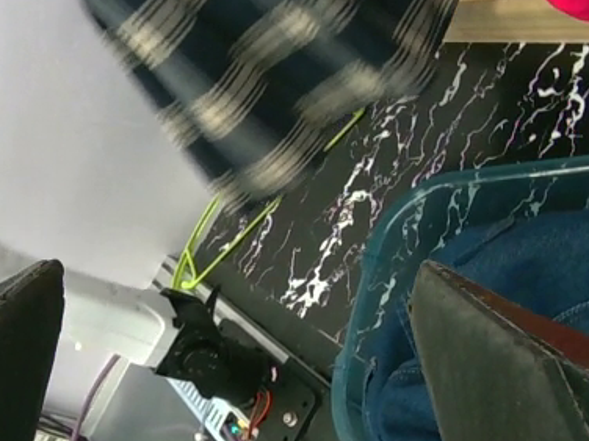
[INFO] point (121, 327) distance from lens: 0.54 m.
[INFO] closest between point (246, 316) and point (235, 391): Point (235, 391).
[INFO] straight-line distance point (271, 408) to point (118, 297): 0.21 m.
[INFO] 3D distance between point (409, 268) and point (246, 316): 0.28 m.
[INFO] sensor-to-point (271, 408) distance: 0.65 m.
